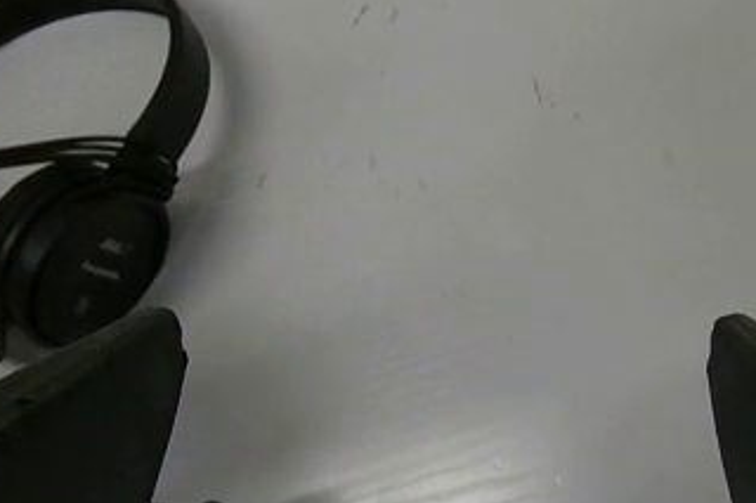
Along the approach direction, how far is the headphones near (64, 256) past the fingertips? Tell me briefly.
11.2cm from the fingertips.
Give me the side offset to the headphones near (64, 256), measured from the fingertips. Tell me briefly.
Something like 13.7cm to the left.
